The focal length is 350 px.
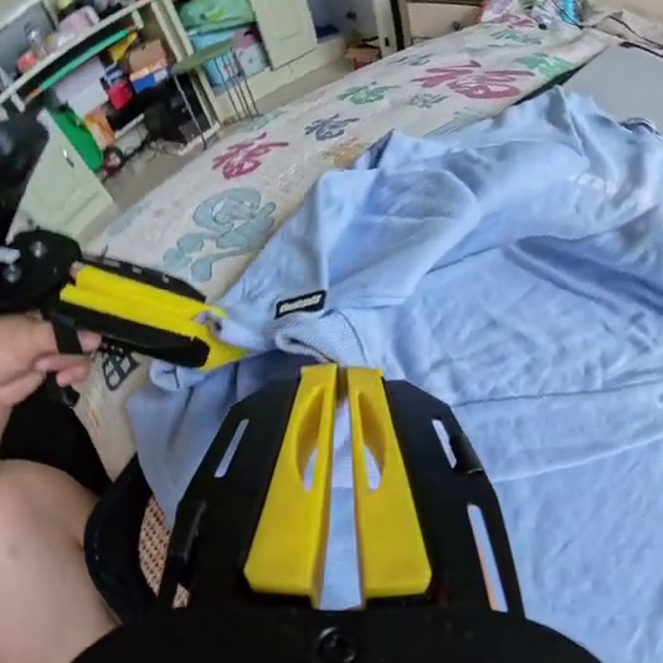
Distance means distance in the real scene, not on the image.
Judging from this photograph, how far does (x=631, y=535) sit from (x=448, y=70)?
1.427 metres

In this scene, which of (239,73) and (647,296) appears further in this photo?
(239,73)

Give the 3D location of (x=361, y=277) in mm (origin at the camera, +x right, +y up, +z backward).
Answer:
(42, 76, -487)

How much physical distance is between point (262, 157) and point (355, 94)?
1.411ft

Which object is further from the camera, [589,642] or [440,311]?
[440,311]

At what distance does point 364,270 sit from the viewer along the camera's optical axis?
49.5cm

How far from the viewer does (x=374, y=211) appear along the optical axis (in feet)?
1.850

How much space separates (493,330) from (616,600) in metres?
0.335

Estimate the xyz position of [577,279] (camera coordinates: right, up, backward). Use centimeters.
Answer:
(31.3, 7.5, -38.5)

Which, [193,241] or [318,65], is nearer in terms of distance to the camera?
[193,241]

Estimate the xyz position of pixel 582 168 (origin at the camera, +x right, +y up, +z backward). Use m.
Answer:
(0.488, 0.341, -0.557)

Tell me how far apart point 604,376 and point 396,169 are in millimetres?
490

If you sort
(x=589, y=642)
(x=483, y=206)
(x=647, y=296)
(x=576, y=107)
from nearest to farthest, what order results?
(x=589, y=642), (x=647, y=296), (x=483, y=206), (x=576, y=107)

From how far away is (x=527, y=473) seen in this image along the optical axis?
30.8cm

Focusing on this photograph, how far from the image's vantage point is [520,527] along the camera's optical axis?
0.928ft

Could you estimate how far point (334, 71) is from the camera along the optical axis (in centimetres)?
330.2

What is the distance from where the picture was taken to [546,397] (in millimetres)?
340

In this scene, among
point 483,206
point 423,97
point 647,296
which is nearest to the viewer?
point 647,296

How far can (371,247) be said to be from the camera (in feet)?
1.719

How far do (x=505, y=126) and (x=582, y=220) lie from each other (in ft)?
1.118

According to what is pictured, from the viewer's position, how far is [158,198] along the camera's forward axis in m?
0.914

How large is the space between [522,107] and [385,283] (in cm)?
66.2

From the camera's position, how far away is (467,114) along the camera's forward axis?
80.4 cm
